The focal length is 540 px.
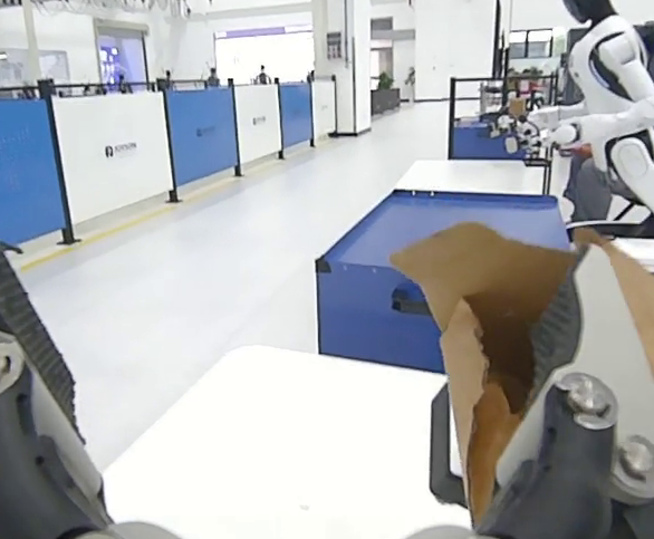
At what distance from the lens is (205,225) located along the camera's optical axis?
4.014 meters

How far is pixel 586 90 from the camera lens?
224.3 centimetres

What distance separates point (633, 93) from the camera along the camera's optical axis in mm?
2059

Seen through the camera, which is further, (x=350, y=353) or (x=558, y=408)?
(x=350, y=353)

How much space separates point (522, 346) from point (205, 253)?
10.776ft

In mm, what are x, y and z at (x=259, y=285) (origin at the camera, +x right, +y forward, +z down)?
(-365, 2895, 84)

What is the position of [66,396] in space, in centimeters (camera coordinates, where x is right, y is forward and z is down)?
(-5.1, 10.2, 2.5)

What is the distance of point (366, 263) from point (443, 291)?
0.667 meters

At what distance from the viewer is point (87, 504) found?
0.078 m

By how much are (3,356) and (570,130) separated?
92.27 inches

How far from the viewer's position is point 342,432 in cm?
67.8

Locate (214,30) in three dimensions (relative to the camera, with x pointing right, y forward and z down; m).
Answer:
(-1.477, 6.757, -3.163)

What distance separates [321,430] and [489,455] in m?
0.506

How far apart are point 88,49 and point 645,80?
6.112m

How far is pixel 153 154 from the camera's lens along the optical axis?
4.330 m

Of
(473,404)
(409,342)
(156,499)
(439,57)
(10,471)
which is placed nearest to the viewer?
(10,471)

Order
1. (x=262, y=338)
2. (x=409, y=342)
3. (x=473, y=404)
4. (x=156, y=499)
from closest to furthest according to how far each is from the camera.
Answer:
(x=473, y=404)
(x=156, y=499)
(x=409, y=342)
(x=262, y=338)

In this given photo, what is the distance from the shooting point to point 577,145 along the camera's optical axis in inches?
89.61

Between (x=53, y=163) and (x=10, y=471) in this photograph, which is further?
(x=53, y=163)

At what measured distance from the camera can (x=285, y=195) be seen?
186.26 inches

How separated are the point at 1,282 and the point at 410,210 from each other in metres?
1.179

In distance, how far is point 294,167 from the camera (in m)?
5.780

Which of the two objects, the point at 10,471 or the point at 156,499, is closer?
the point at 10,471
